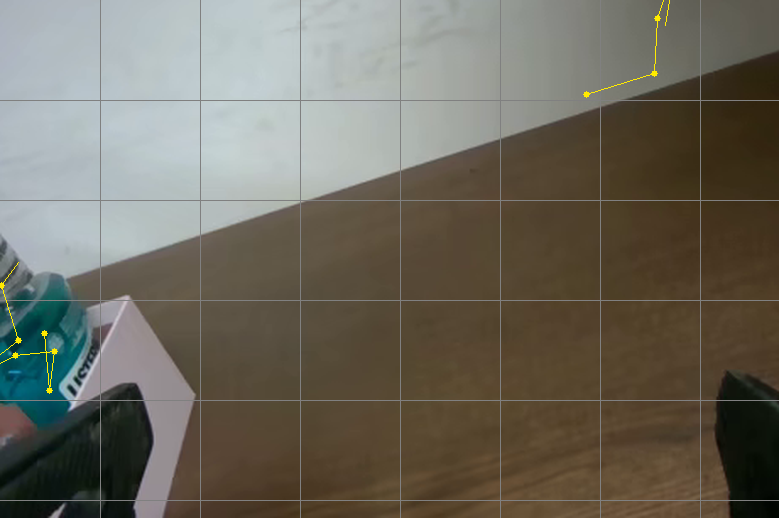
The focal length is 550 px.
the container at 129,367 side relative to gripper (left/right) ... left
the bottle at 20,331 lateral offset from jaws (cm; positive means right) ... -18.8
